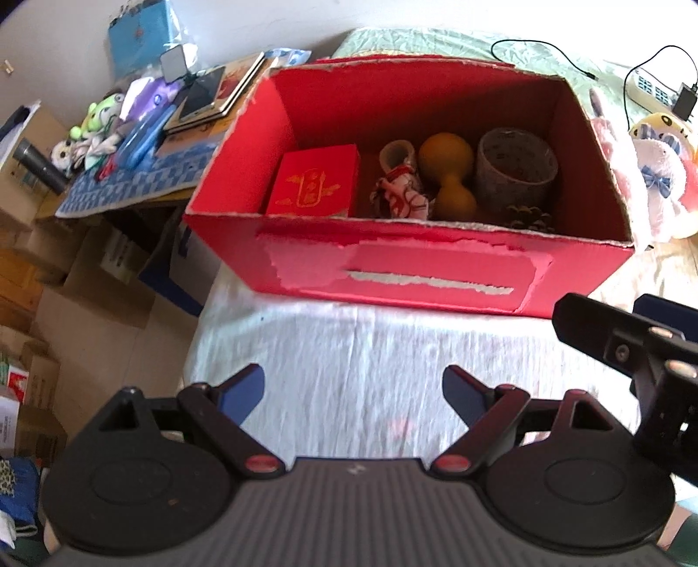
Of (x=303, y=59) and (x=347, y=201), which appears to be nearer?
(x=347, y=201)

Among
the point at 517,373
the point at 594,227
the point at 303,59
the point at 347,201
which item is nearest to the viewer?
the point at 594,227

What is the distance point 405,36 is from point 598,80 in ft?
1.289

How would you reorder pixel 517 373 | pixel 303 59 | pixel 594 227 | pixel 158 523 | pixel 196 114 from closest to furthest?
1. pixel 158 523
2. pixel 594 227
3. pixel 517 373
4. pixel 196 114
5. pixel 303 59

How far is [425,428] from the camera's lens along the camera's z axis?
0.238 metres

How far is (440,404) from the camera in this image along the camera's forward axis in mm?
243

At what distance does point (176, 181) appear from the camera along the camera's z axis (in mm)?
430

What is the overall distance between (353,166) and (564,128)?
0.207 m

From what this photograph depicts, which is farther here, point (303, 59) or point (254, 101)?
point (303, 59)

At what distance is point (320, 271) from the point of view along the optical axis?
234mm

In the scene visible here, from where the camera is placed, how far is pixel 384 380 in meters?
0.258

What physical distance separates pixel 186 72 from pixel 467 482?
2.610 feet

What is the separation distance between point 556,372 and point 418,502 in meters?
0.248

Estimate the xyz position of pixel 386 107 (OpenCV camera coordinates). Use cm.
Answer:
(2.7, -18.5, 29.3)

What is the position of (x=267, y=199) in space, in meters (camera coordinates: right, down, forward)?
(-0.091, -0.090, 0.306)

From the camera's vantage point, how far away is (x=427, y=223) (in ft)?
0.530

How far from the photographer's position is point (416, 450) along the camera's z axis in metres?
0.232

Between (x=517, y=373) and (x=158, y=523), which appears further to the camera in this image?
(x=517, y=373)

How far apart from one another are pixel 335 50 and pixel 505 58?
38.9cm

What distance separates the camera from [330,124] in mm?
326

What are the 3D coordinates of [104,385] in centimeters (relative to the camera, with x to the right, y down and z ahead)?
(-114.3, 43.4, 107.6)

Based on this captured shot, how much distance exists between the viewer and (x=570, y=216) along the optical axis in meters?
0.232

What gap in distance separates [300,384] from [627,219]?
0.275 m
